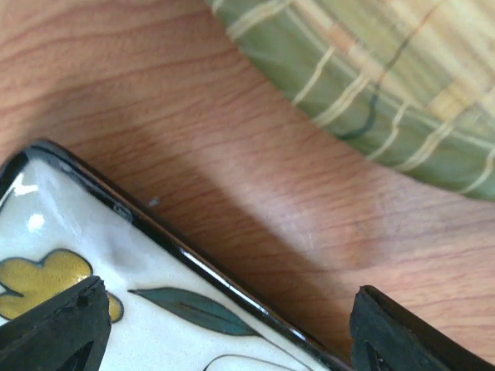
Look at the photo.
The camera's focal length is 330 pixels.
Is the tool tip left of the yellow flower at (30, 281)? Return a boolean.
False

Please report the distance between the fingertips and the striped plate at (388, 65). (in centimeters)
7.1 cm.

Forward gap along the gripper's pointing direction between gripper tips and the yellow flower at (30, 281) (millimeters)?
12 mm.

